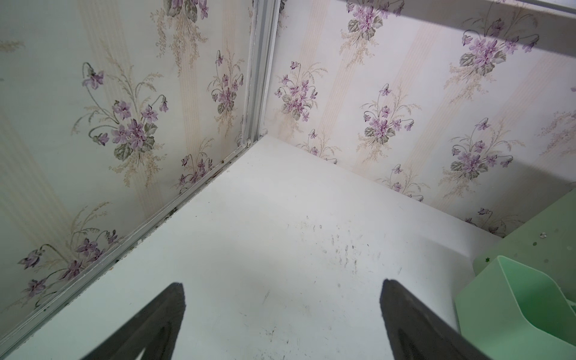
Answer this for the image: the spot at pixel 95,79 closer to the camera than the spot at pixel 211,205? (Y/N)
Y.
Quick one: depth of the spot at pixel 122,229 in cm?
32.1
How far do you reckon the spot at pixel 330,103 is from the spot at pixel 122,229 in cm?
49.5
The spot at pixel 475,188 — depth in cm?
47.8
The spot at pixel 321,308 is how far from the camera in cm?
27.1
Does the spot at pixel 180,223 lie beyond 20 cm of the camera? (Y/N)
Y.
